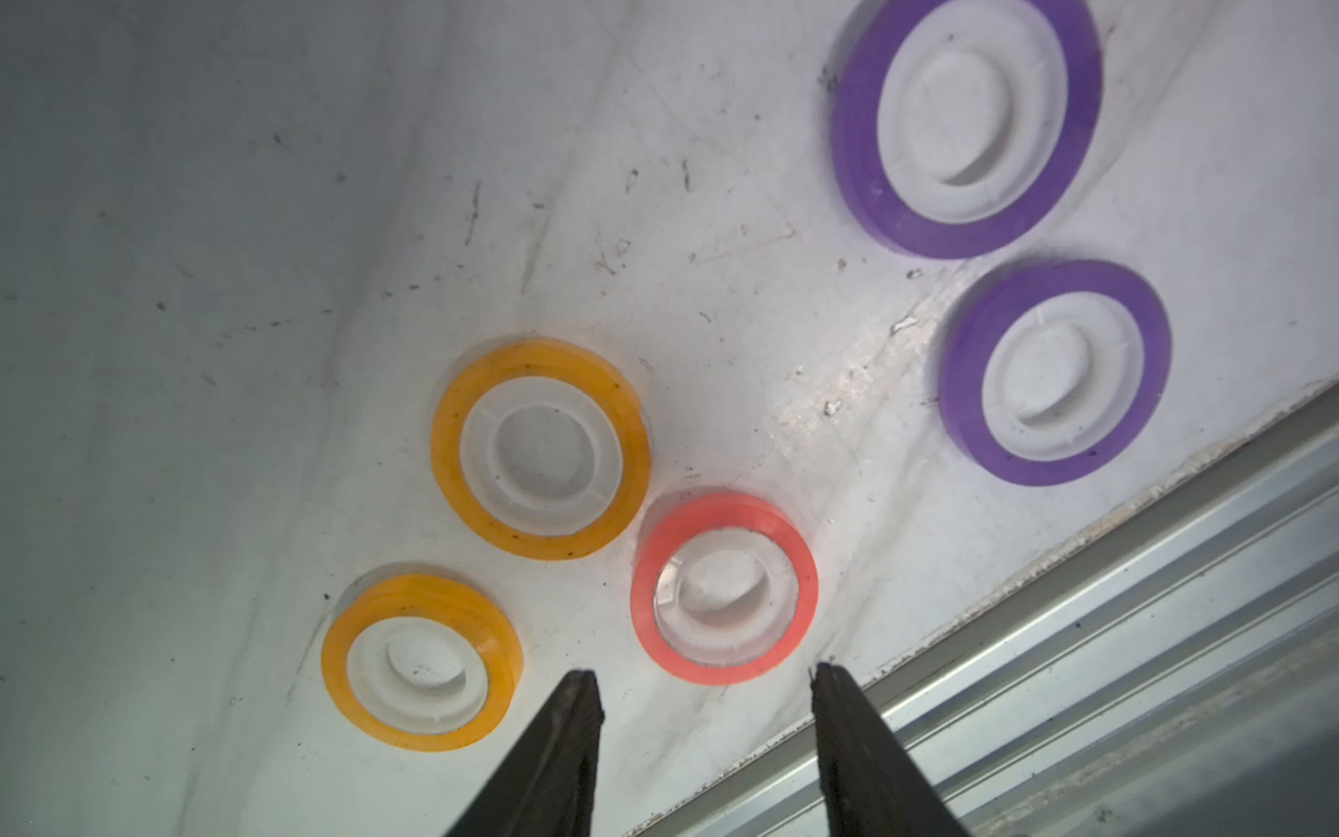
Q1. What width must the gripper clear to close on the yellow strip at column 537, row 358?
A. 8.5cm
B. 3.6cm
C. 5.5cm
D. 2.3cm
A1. C.

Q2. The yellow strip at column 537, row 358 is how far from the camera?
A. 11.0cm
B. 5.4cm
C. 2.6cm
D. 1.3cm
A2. A.

